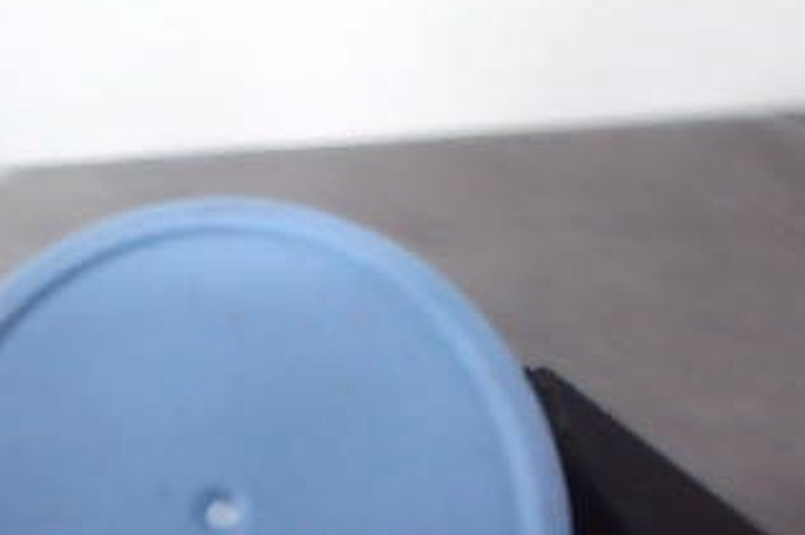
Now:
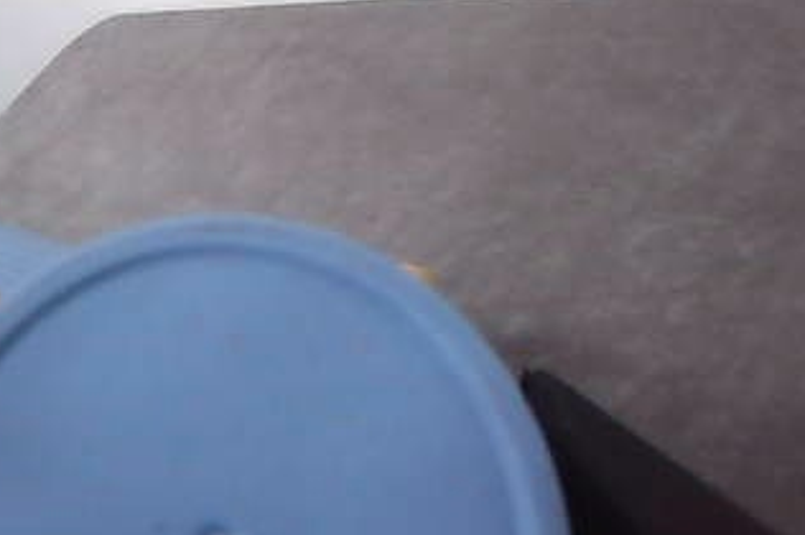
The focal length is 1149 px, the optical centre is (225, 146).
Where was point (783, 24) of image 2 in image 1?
[535, 169]
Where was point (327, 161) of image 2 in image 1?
hidden
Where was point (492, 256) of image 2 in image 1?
hidden
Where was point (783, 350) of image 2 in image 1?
hidden
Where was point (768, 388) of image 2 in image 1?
hidden
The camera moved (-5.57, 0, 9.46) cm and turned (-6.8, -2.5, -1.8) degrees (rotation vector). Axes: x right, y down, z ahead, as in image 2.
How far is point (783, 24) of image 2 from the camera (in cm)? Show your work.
Same point in image 1: (535, 169)
Lens distortion: small
Corrected for the turn = (535, 169) rotated by (6.8, 2.5, 1.8) degrees = (592, 42)
Shift in x = 592 - 783 = -191 px
Pixels from centre = 592 - 225 = 367 px
Depth = (focal length × move right - pixels from centre × move ahead) / shift = (1149 × (-5.57) - 367 × 9.46) / (-191) = (-6399.93 - 3471.82) / (-191) = -9871.75 / (-191) = 51.7 cm
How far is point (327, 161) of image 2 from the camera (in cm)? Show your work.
Same point in image 1: hidden, so can't triangulate
Depth ≈ 65.6 cm
